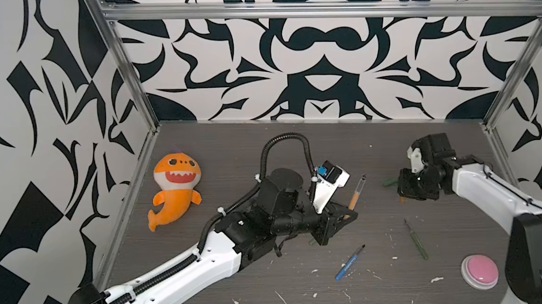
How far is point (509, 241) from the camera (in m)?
0.526
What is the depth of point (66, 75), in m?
0.852
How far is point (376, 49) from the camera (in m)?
1.093
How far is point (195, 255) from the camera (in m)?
0.498
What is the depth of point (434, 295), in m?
0.872
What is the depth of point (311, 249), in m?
0.945
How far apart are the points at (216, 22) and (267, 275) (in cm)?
71.0
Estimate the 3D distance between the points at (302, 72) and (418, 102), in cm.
41.7
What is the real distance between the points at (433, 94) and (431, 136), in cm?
49.4
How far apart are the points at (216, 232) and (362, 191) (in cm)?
29.9
